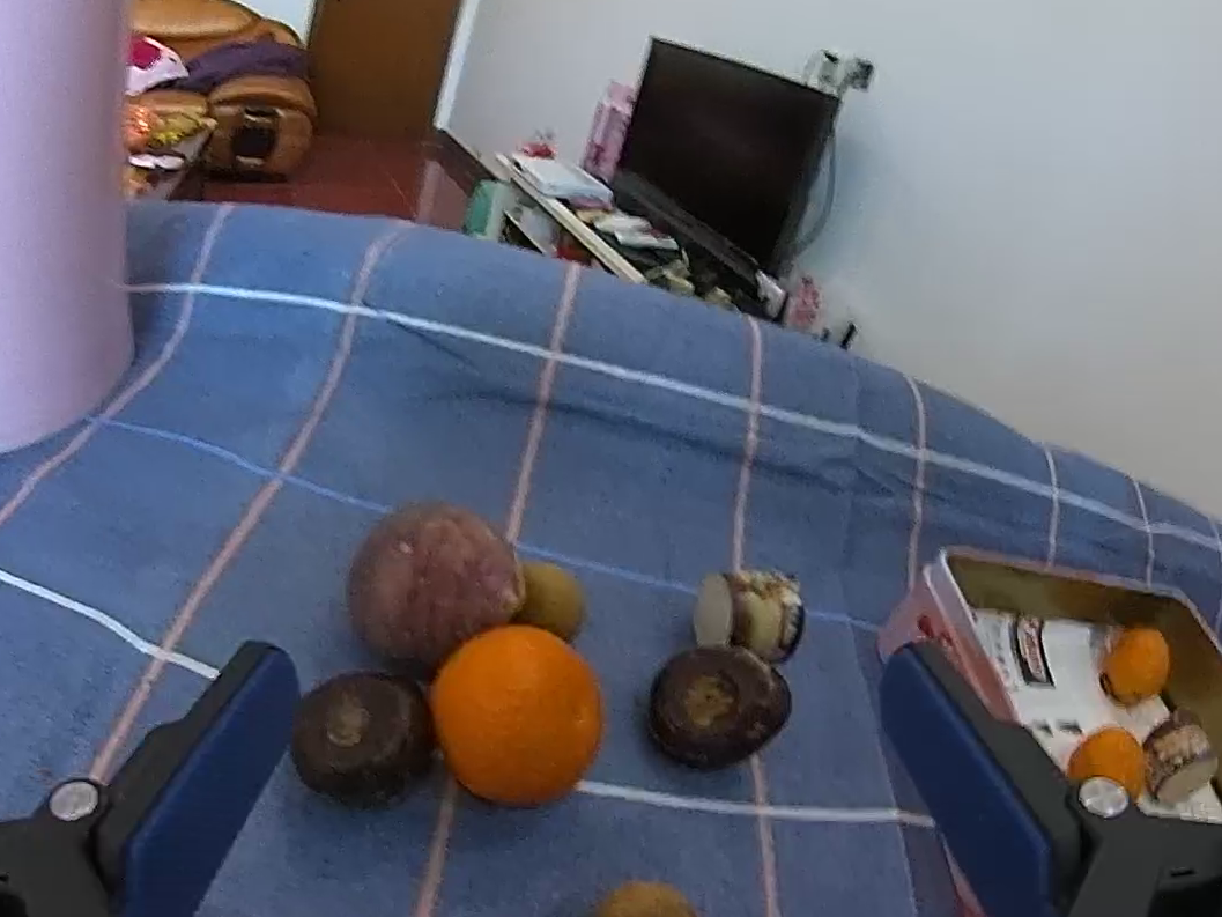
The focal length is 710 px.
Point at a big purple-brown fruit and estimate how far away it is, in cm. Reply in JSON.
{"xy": [430, 600], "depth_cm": 17.9}
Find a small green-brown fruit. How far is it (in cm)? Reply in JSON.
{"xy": [553, 600], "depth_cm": 21.2}
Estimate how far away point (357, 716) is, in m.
0.158
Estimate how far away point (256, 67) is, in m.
2.691
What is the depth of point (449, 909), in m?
0.140
